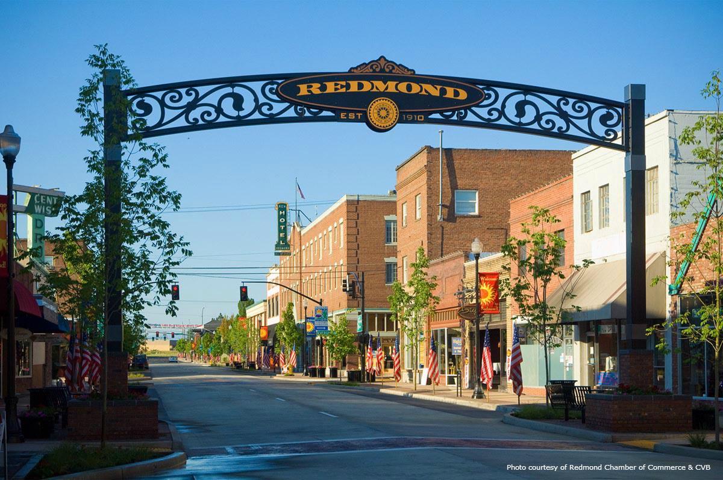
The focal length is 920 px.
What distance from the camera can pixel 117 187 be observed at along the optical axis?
51.4 feet

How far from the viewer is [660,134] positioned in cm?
2773

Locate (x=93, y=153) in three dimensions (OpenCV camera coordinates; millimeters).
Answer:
(-4683, -1503, 16047)

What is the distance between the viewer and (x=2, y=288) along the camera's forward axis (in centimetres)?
2012

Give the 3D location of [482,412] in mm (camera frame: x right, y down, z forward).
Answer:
(3826, 5430, 28984)

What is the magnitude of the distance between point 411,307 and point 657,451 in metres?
28.4

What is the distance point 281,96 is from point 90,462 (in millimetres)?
8591

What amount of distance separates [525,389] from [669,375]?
12.2 meters

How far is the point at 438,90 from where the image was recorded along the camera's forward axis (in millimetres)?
19547

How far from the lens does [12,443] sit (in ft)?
58.6

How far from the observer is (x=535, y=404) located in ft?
96.6

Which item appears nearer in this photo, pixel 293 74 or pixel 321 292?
pixel 293 74

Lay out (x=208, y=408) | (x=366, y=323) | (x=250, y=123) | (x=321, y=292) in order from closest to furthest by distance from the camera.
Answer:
(x=250, y=123), (x=208, y=408), (x=366, y=323), (x=321, y=292)

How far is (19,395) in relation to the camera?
40.9m

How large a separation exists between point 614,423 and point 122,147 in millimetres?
11291

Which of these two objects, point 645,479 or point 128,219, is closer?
point 645,479

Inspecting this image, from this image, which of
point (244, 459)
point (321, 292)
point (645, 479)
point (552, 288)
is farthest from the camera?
point (321, 292)

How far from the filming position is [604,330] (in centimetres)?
3188

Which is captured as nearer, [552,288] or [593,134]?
[593,134]

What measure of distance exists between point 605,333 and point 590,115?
13.3 meters

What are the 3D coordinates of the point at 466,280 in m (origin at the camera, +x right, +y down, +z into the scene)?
(5.02, 1.94, 44.16)

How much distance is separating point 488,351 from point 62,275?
22.2m

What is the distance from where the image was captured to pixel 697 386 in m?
26.5
